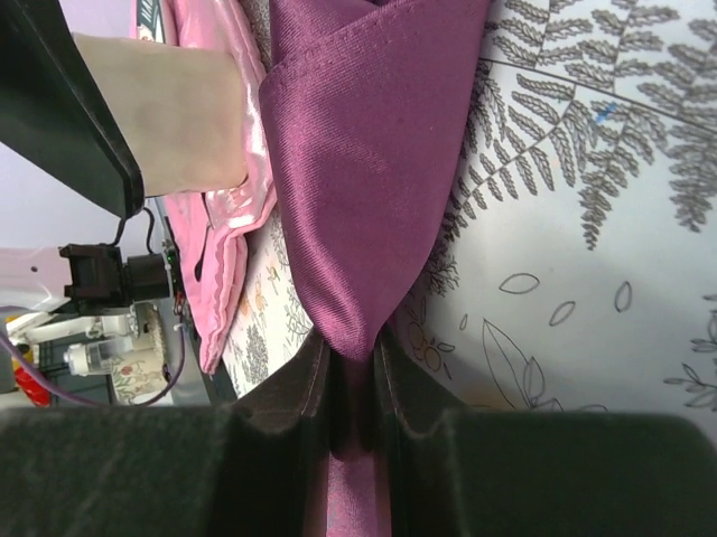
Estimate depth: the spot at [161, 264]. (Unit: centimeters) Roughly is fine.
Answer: about 58cm
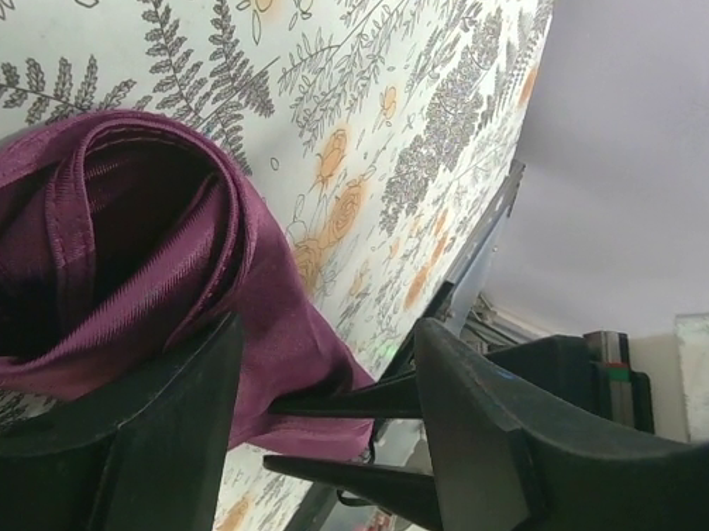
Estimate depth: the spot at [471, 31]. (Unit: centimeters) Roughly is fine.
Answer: about 29cm
